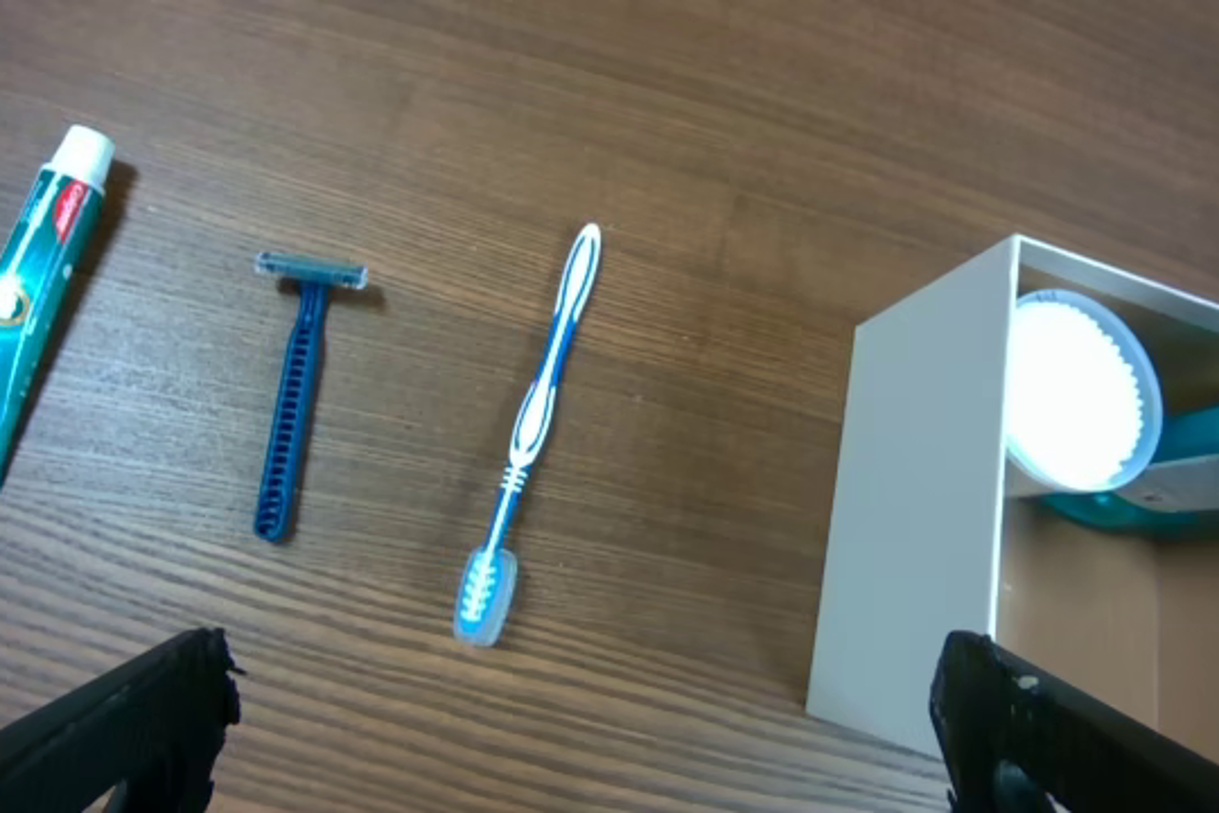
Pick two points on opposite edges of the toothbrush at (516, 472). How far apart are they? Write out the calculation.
Physical size ≈ 18.1 cm
Endpoints: (472, 645), (578, 236)
Size in pixels = √((578 - 472)² + (645 - 236)²) = 423 px
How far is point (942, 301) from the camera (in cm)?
29.5
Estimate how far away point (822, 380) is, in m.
0.350
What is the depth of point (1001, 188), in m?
0.405
